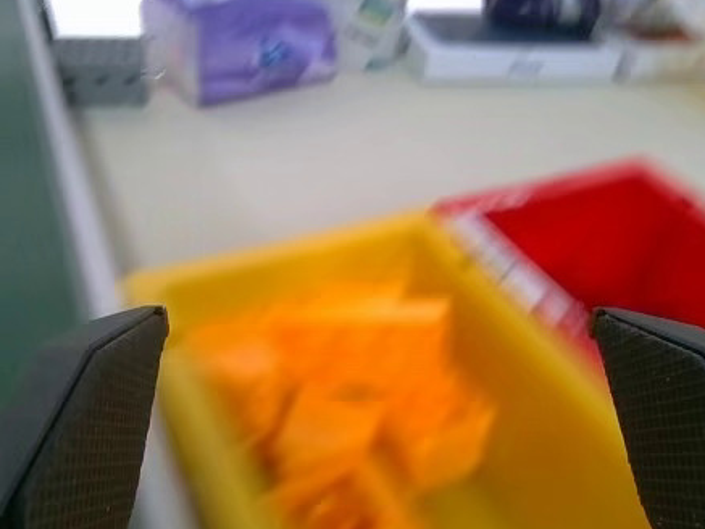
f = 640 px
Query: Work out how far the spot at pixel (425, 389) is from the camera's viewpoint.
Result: Estimated at 0.226 m.
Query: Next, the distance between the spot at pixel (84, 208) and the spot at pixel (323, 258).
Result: About 0.094 m, straight-line.
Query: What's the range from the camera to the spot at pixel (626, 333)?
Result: I'd say 0.095 m.
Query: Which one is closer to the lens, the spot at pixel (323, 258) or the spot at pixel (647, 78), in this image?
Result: The spot at pixel (323, 258) is closer.
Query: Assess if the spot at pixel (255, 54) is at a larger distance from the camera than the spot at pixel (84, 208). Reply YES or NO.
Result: YES
